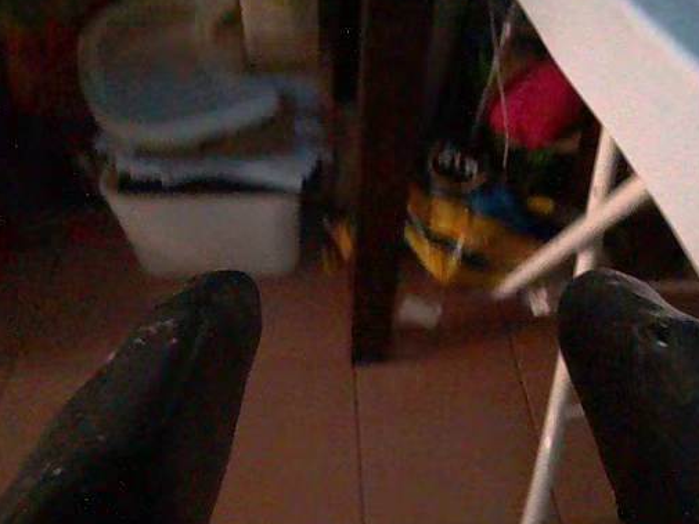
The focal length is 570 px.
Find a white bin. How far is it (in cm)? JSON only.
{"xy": [180, 232], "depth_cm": 91.0}
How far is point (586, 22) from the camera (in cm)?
22.1
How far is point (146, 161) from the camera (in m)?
0.823
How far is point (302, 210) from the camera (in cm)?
100.1
